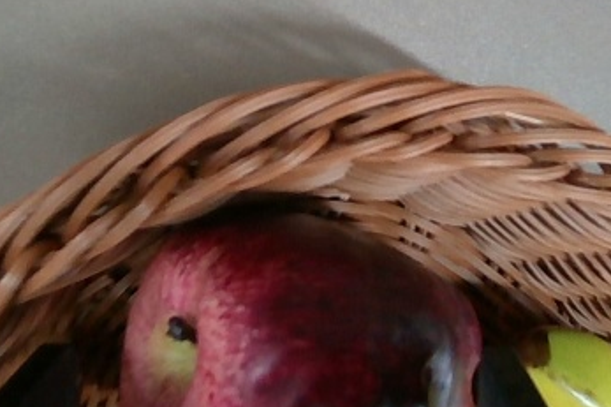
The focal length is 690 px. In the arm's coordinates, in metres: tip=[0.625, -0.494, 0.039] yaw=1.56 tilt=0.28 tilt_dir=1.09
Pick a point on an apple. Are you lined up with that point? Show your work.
Apple: pixel (301, 362)
Spot straight below the gripper: (277, 385)
Offset right in the image ≈ -0.001 m
Offset up in the image ≈ 0.026 m
Image right, in the arm's axes = (cos(yaw), sin(yaw)) = (cos(1.56), sin(1.56)) = (0.011, 1.000)
Image up, in the arm's axes = (-sin(yaw), cos(yaw)) = (-1.000, 0.011)
Move = offset right × image right + offset up × image up = -0.001 × (0.011, 1.000) + 0.026 × (-1.000, 0.011) = (-0.026, -0.001) m
Goal = tip + move = (0.625, -0.494) + (-0.026, -0.001) = (0.599, -0.495) m
Length of the move = √((-0.026)² + (-0.001)²) = 0.026 m
Lined up (within 0.02 m)? 0.026 ≥ 0.02, so no
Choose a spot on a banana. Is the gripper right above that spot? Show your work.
Banana: pixel (590, 384)
Spot straight below the gripper: (277, 385)
Offset right in the image ≈ 0.083 m
Offset up in the image ≈ -0.012 m
Image right, in the arm's axes = (cos(yaw), sin(yaw)) = (cos(1.56), sin(1.56)) = (0.011, 1.000)
Image up, in the arm's axes = (-sin(yaw), cos(yaw)) = (-1.000, 0.011)
Move = offset right × image right + offset up × image up = 0.083 × (0.011, 1.000) + (-0.012) × (-1.000, 0.011) = (0.013, 0.083) m
Goal = tip + move = (0.625, -0.494) + (0.013, 0.083) = (0.638, -0.411) m
Length of the move = √(0.013² + 0.083²) = 0.084 m
Lined up (within 0.02 m)? 0.084 ≥ 0.02, so no
